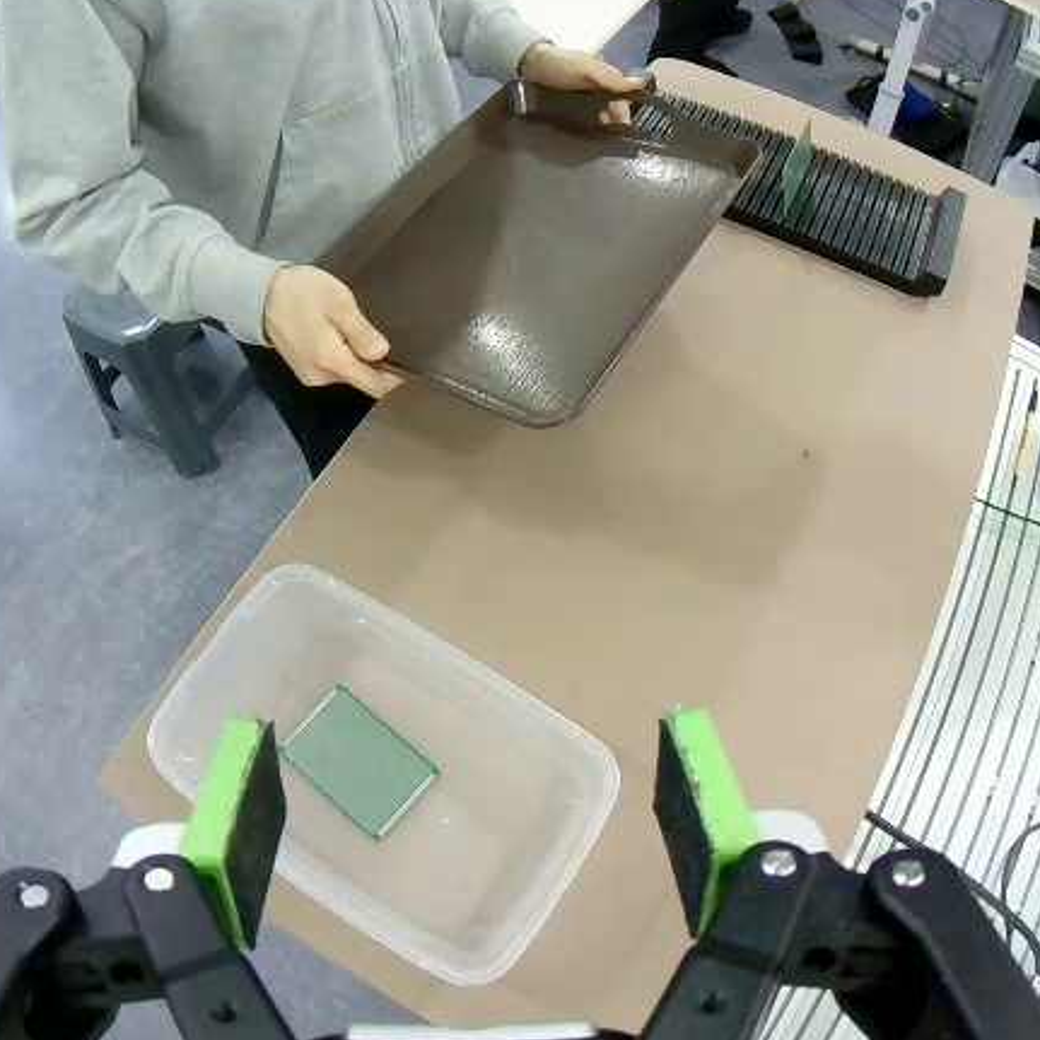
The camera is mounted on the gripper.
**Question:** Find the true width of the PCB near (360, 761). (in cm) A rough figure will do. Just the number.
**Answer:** 8

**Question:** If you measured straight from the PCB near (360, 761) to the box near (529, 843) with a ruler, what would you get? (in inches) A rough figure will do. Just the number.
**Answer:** 6

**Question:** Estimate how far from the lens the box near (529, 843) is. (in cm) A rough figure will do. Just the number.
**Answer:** 67

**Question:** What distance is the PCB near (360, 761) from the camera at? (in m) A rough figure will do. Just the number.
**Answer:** 0.70

